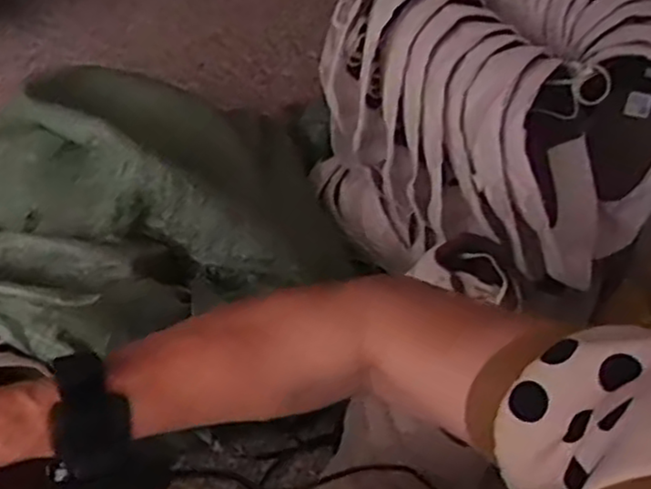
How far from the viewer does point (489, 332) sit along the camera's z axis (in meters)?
0.348

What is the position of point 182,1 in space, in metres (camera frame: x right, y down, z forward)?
(-0.275, -0.466, 1.393)

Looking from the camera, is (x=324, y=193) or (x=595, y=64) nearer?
(x=595, y=64)

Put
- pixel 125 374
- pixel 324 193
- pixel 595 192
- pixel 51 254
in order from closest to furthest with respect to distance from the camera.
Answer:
1. pixel 125 374
2. pixel 51 254
3. pixel 595 192
4. pixel 324 193

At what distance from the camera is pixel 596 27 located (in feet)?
2.797

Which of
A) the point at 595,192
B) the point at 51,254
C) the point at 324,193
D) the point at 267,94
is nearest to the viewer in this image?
the point at 51,254

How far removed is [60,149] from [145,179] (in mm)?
183

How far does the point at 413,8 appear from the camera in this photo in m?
0.841

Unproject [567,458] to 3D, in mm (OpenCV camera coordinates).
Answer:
(91, 80, 272)

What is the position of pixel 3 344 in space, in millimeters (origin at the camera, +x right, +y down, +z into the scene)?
(-341, 106, 759)

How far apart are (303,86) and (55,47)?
0.461 metres

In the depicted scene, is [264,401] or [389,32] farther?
[389,32]

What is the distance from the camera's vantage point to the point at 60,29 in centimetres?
132.1

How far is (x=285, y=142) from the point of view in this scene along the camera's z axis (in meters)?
1.011

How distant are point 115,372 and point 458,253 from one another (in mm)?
490

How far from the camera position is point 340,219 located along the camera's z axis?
103.0 cm

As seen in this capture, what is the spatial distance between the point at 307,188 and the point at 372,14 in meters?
0.241

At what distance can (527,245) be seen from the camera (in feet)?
2.520

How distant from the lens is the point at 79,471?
1.224 ft

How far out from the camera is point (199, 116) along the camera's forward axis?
0.966 meters

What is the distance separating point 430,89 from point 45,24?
33.24 inches

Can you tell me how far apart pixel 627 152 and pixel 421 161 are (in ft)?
0.803

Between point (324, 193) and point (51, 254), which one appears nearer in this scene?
point (51, 254)
